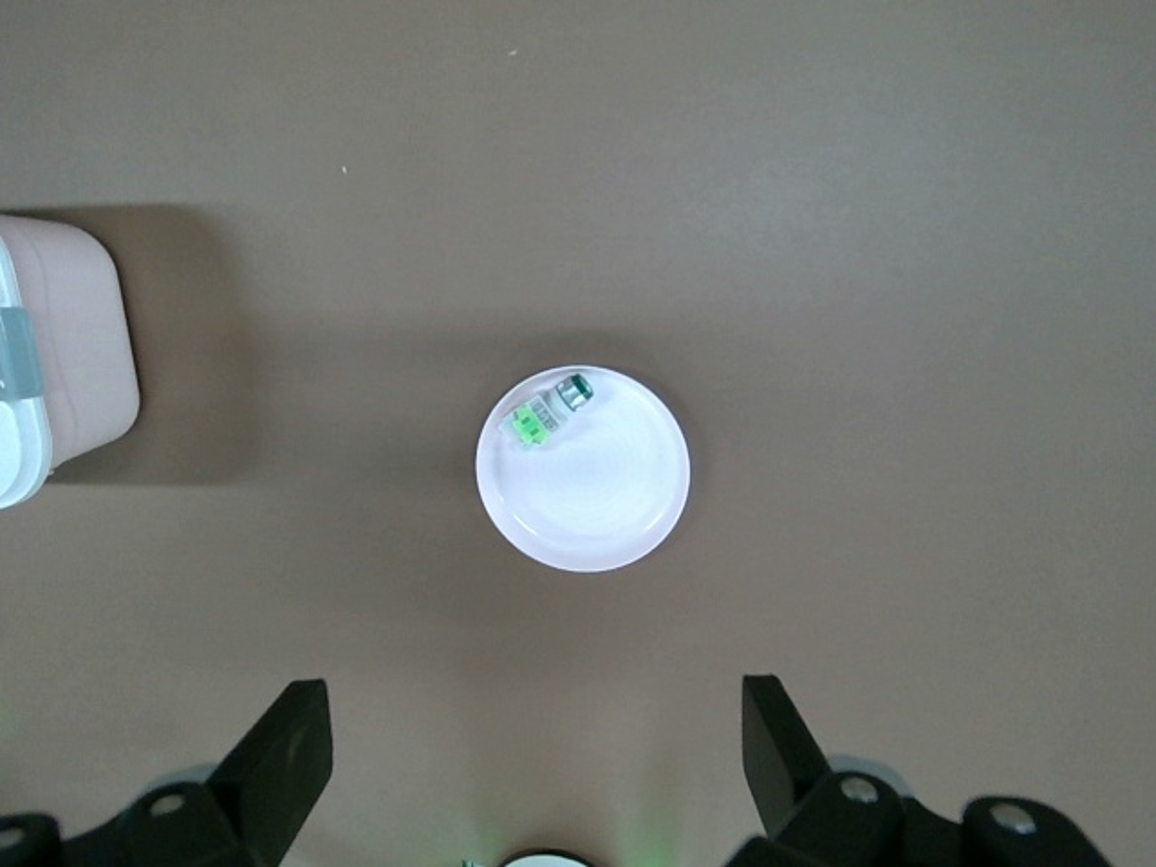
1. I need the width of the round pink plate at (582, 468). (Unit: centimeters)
18.6 centimeters
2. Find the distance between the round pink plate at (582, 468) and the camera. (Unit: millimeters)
615 millimeters
